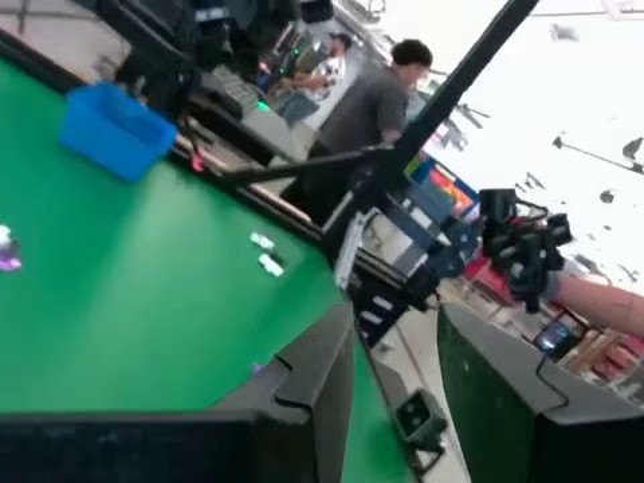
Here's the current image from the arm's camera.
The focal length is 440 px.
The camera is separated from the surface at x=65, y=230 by 15.7 in.
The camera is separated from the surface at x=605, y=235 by 135.0 in.
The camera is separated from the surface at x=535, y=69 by 137.8 in.
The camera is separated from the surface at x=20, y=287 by 12.4 in.
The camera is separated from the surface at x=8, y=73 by 23.2 in.
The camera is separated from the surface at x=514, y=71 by 141.8 in.
